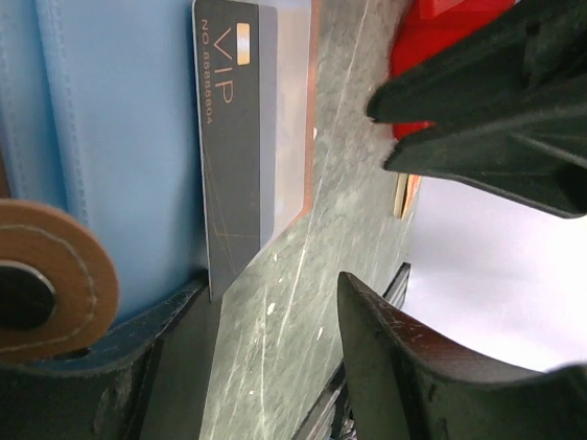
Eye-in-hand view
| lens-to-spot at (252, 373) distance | 21cm |
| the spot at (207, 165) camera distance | 12cm |
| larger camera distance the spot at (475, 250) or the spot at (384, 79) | The spot at (475, 250) |
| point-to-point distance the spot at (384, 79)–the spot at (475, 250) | 47cm |
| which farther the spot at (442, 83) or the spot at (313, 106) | The spot at (313, 106) |
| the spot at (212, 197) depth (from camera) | 12cm |
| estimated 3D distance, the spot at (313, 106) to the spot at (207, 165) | 10cm |
